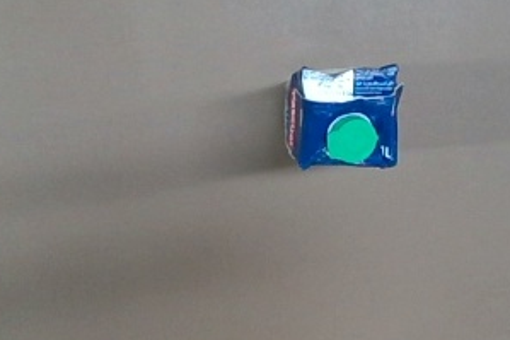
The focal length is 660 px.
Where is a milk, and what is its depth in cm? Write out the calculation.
Location: (345, 118)
Opposite edges: (343, 71), (344, 165)
Span in the image = √((344 − 343)² + (165 − 71)²) = 94 px
Actual span ≈ 6.2 cm
Distance = focal length × actual span / span in the image = 660 × 6.2 / 94 = 43.5 cm
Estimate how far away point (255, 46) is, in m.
0.624
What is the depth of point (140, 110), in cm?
63.4
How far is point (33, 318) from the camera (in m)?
0.670
